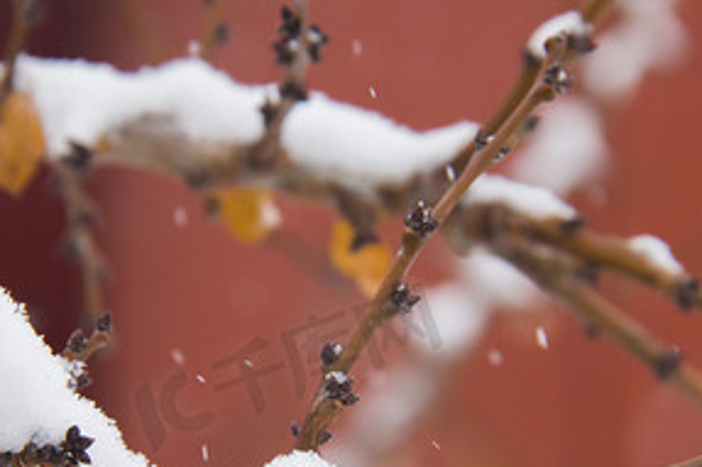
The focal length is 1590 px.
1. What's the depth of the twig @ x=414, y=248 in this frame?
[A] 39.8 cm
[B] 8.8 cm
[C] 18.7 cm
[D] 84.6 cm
A
